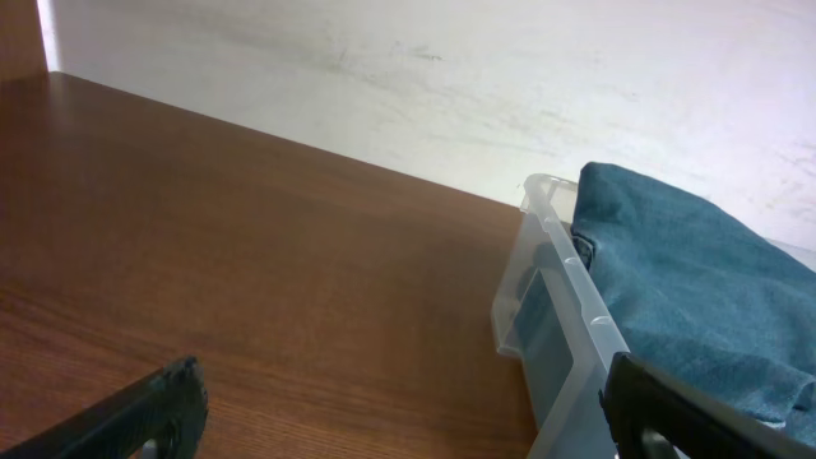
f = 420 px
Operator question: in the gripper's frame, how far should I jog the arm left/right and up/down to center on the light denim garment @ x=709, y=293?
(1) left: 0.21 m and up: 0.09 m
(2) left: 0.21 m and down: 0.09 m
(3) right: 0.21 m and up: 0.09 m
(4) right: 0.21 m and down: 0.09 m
(4)
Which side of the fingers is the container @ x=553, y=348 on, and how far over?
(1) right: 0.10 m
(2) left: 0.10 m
(1)
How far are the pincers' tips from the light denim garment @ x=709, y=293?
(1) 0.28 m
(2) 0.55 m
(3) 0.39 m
(1)
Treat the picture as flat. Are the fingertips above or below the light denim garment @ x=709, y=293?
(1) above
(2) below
(2)
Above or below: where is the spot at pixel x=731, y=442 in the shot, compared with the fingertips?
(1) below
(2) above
(1)
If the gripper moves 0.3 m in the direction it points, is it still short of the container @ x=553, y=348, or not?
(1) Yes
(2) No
(2)
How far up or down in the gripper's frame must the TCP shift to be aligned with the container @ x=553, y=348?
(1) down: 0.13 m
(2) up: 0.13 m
(1)
